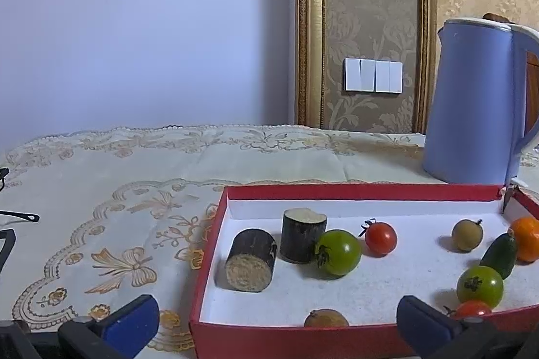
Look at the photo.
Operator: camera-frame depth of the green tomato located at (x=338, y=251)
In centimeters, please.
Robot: 25.8 centimeters.
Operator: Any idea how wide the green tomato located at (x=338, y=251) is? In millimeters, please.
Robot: 35 millimeters.
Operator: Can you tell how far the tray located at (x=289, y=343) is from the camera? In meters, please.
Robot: 0.184 meters.
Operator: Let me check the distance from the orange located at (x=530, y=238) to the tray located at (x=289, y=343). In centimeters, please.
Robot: 24.0 centimeters.
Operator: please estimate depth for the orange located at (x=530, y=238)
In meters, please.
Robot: 0.266 meters.
